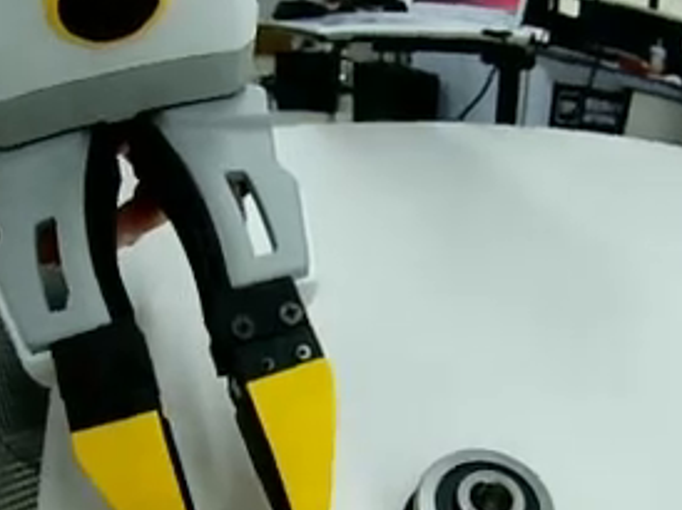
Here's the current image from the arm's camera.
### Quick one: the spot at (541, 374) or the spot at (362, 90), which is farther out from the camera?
The spot at (362, 90)

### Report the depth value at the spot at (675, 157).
Approximately 61.8 centimetres

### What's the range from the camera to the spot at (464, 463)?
Approximately 14.3 centimetres

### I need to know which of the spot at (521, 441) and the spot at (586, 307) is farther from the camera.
The spot at (586, 307)

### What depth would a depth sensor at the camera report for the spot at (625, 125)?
Approximately 188.5 centimetres

